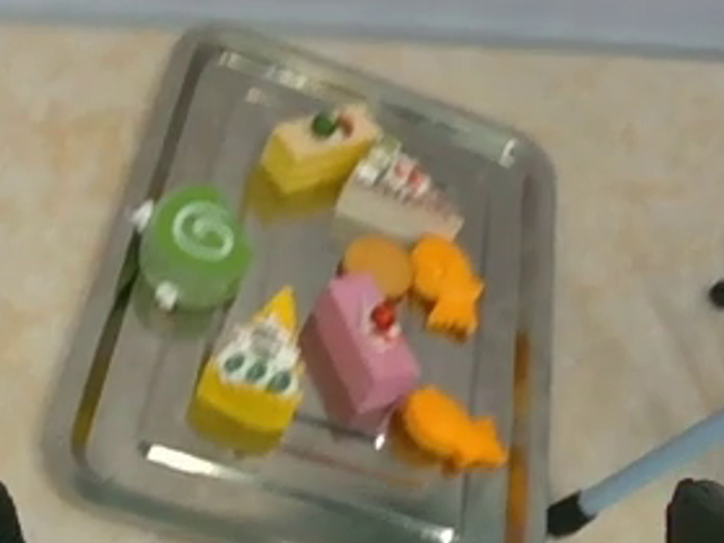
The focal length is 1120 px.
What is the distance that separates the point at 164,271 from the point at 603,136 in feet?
1.224

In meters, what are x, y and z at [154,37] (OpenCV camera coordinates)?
(-0.131, -0.145, 0.716)

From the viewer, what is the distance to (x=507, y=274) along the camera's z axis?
0.700 metres

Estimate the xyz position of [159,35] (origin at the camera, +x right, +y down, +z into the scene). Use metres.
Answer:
(-0.128, -0.148, 0.719)

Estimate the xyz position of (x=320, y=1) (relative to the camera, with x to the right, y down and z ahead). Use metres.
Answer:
(-0.029, -0.185, 0.790)

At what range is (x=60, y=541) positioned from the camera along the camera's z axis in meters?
0.501

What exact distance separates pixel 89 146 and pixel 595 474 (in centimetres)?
34.3

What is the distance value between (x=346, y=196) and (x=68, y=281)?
17.7cm

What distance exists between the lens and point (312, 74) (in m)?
0.736

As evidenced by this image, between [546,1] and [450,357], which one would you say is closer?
[450,357]

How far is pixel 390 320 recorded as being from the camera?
23.25 inches

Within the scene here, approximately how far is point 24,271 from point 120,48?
0.605ft

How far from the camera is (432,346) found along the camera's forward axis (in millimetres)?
647

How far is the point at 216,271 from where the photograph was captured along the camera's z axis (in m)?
0.584

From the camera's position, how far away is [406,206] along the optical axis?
2.225 ft

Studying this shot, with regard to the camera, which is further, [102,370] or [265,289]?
[265,289]

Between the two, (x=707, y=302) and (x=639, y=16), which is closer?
(x=707, y=302)

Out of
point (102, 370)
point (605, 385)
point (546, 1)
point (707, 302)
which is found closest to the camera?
point (102, 370)

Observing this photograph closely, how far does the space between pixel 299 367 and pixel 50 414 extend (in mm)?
123

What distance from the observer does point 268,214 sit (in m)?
0.660

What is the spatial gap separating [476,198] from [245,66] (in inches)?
6.68

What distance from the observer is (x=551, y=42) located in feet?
2.864

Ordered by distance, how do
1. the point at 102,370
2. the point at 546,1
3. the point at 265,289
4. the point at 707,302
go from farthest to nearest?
1. the point at 546,1
2. the point at 707,302
3. the point at 265,289
4. the point at 102,370
